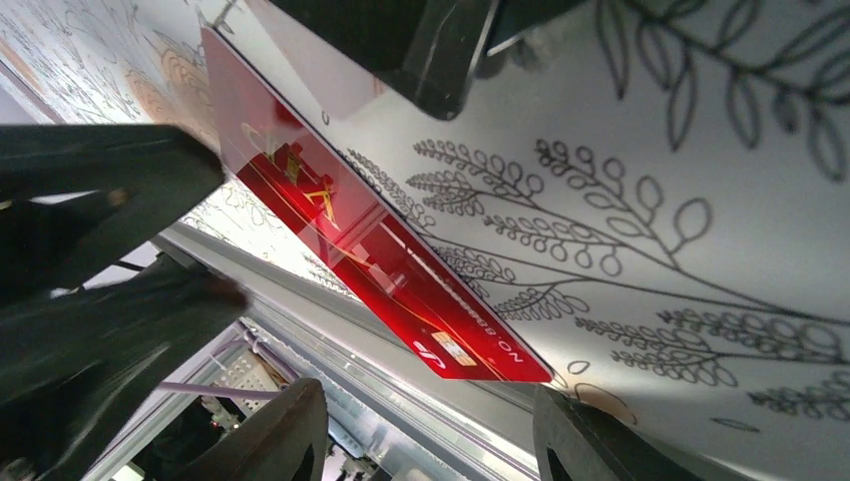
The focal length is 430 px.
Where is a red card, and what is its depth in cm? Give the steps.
Location: (293, 170)
Edge pixels: (211, 88), (499, 380)
Size in the image = √((499 − 211)² + (380 − 88)²) = 410 px
Physical size ≈ 8.5 cm
Depth = focal length × physical size / size in the image = 430 × 8.5 / 410 = 8.9 cm
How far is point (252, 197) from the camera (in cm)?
12.6
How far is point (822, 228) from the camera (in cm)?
3.1
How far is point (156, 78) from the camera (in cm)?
10.8
